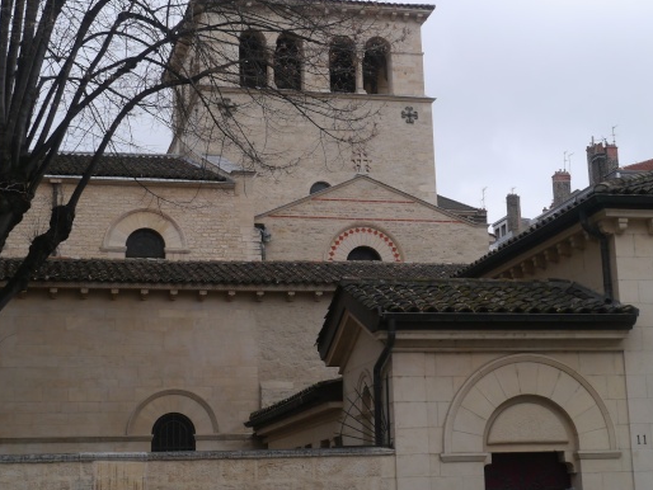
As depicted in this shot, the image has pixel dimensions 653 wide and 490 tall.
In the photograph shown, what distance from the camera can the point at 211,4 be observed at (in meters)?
16.1

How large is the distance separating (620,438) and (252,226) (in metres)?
16.8

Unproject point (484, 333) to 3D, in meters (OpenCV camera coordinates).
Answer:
(1.97, 1.10, 13.92)

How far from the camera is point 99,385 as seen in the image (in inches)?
893

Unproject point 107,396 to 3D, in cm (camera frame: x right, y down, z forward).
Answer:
(-439, 304, 2267)

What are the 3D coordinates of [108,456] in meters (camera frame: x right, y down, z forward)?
(-2.47, 2.39, 12.81)

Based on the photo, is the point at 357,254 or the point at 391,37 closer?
the point at 357,254

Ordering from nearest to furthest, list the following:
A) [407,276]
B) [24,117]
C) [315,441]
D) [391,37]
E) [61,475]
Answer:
1. [61,475]
2. [24,117]
3. [315,441]
4. [407,276]
5. [391,37]

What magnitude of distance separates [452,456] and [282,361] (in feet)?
34.1

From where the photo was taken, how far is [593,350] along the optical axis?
14.4 meters

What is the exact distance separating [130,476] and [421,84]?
92.5 ft

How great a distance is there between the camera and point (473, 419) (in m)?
13.9

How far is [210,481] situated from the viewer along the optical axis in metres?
13.0

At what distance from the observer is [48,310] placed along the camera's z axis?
2255 cm

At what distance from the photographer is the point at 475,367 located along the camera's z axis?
45.9 ft

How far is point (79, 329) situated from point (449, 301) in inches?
425

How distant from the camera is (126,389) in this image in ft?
74.9

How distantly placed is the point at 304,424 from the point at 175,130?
19.9 ft

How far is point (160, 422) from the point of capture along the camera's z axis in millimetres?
23158

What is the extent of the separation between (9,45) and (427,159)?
2453 centimetres

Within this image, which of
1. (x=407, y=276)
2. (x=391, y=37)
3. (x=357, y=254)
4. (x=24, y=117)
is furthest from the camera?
(x=391, y=37)

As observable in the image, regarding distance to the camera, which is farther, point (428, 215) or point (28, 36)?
point (428, 215)

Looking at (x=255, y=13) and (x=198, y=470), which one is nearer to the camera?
(x=198, y=470)
